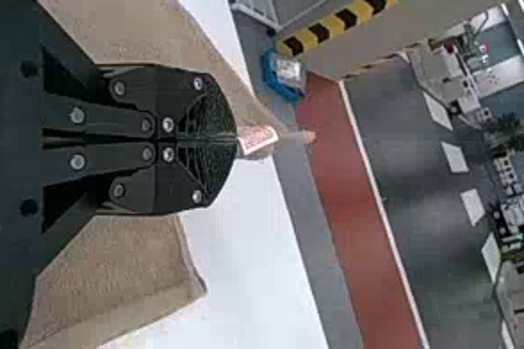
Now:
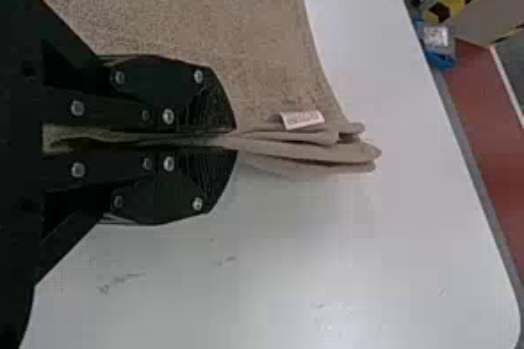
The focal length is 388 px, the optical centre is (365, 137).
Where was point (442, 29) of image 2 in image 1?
[295, 64]
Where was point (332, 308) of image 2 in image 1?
out of view
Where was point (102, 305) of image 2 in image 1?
out of view
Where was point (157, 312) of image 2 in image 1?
out of view
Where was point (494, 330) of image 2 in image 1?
out of view
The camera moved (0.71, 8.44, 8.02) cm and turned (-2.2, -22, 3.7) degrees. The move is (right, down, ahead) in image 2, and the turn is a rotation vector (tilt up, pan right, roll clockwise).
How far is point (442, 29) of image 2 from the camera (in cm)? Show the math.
In image 1: (295, 64)
Lens distortion: small
Without the rotation = (295, 64) rotated by (2.2, 22, -3.7) degrees = (441, 48)
Shift in y = 48 - 29 = 19 px
Pixels from centre = 48 - 137 = -89 px
Depth = (focal length * move down - pixels from centre * move ahead) / shift = (388 * 8.44 - (-89) * 8.02) / 19 = (3274.72 - (-713.78)) / 19 = 3988.5 / 19 = 209.9 cm
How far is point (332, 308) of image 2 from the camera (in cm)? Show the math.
In image 1: out of view, so can't triangulate
Depth ~ 24.1 cm
